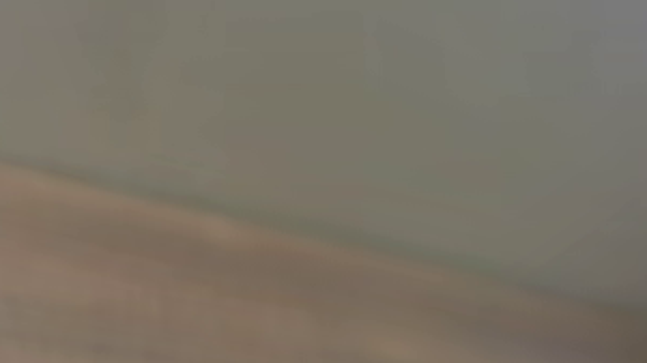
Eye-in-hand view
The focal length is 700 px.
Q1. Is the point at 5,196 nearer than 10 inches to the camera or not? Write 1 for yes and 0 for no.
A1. 0

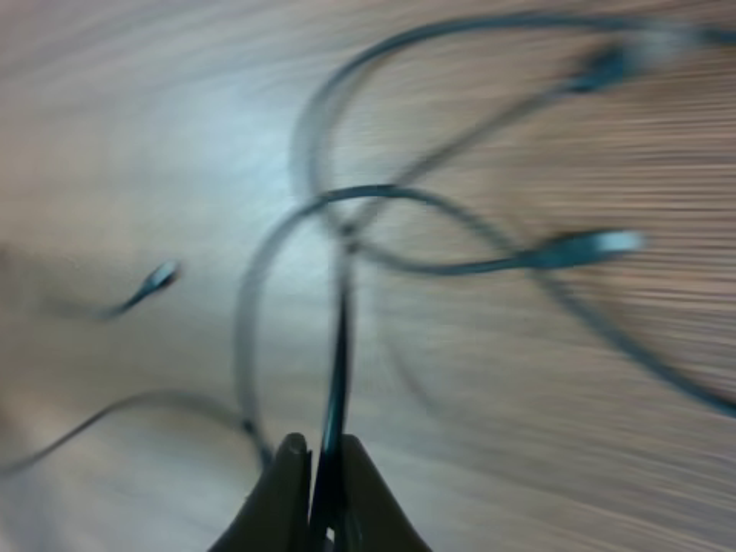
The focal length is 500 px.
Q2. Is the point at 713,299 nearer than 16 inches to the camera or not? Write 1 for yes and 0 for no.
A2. 1

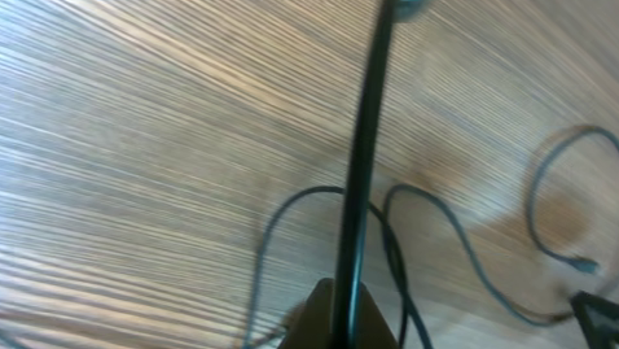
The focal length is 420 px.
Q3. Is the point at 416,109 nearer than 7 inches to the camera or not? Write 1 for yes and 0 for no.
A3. 0

